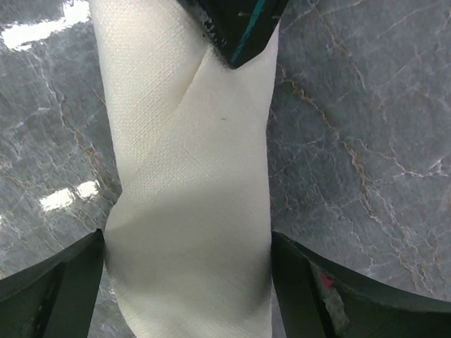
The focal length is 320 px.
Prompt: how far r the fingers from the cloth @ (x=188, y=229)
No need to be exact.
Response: 3 centimeters.

